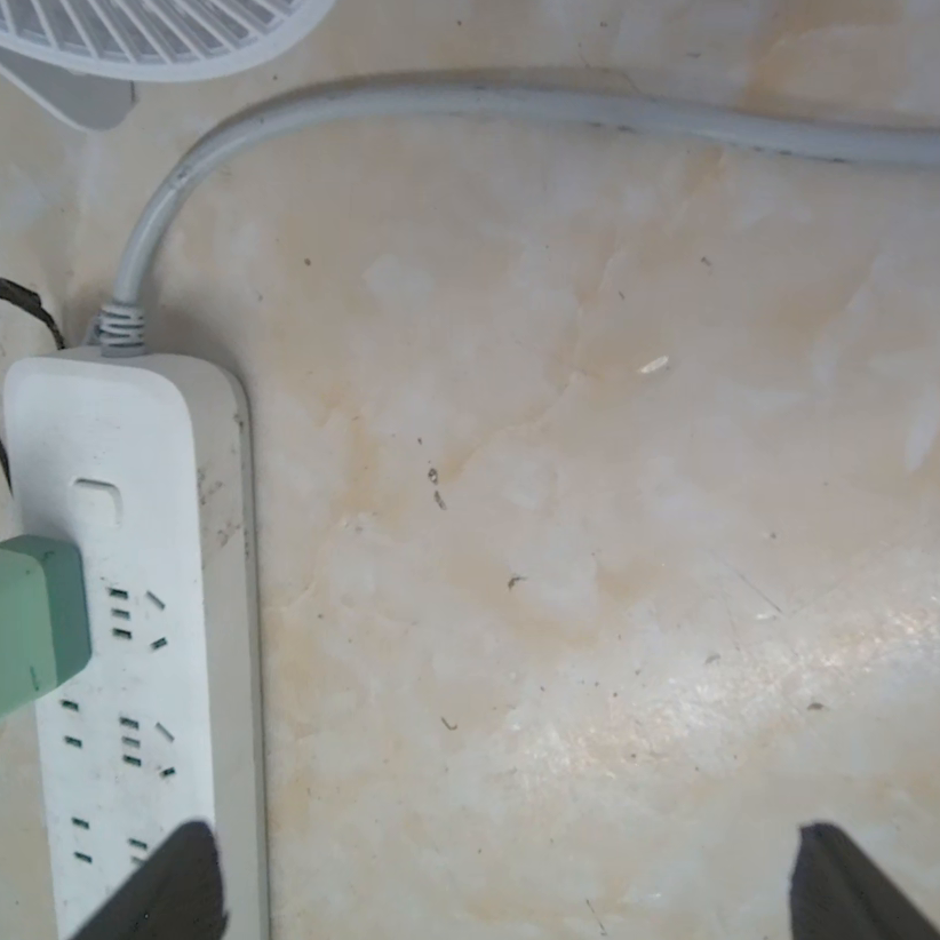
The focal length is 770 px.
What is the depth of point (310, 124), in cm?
21.3
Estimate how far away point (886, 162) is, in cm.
16.7
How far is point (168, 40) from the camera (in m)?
0.168
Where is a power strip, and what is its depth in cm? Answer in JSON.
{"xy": [122, 433], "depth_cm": 21.8}
